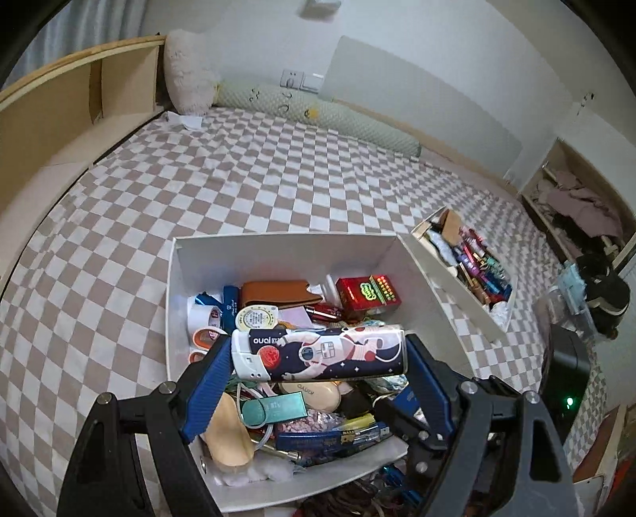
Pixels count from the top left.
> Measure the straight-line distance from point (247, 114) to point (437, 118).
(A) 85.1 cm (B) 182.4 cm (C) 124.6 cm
A
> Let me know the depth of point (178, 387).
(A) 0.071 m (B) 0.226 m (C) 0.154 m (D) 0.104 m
A
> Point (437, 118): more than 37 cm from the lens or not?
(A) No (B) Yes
B
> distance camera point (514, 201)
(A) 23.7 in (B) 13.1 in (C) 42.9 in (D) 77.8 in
C
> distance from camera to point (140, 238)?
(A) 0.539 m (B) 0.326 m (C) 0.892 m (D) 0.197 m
B
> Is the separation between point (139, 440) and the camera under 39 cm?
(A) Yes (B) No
A
